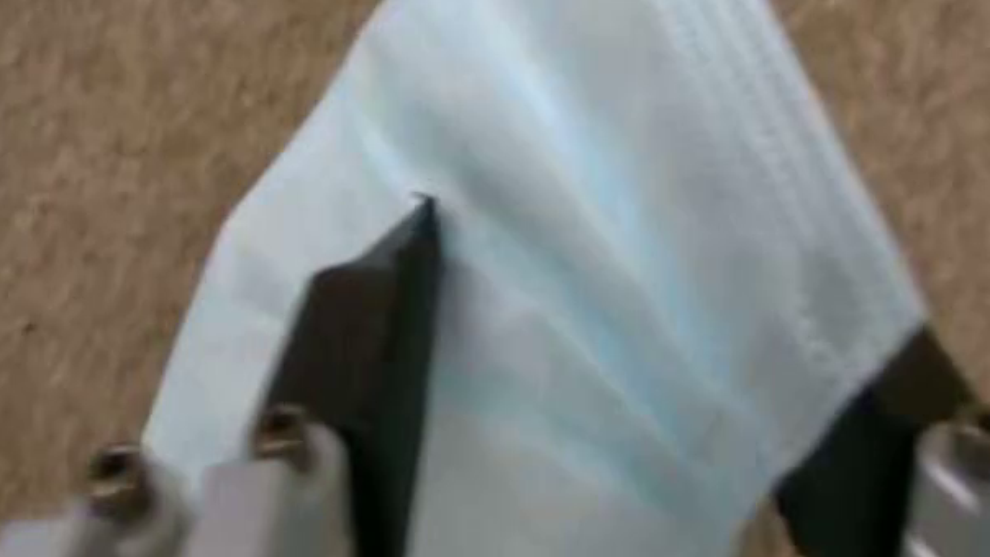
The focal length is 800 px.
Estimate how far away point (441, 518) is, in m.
0.129
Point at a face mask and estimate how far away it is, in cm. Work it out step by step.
Pixel: (676, 276)
Edges: (289, 145), (815, 438)
Size in pixels = sqrt((815 - 289)^2 + (438 - 145)^2) = 602 px
Real size: about 9.3 cm
Depth = focal length * real size / size in pixels = 800 * 9.3 / 602 = 12.4 cm
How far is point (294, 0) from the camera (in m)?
0.148
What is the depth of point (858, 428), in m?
0.097
